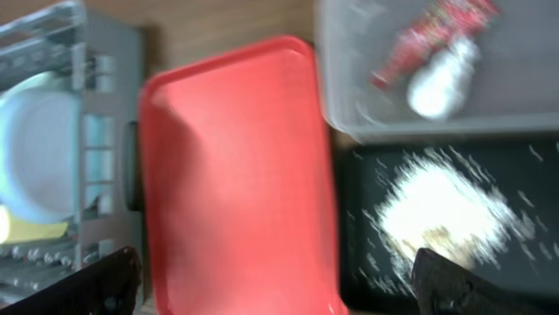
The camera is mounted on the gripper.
Q1. how far do I still have to push forward to be even with the black tray seen at (521, 162)
A rough figure will do.
A1. 190 mm

Q2. What is the projected distance from the fingertips to the red tray seen at (239, 185) along the approach direction? A rough figure will do.
A2. 281 mm

Q3. Work out how far left or right the red tray seen at (239, 185) is from the claw. A rough figure will do.
A3. Left: 55 mm

Q4. Is the black tray seen at (521, 162) on the left or right of the gripper as seen in the photo?
A4. Right

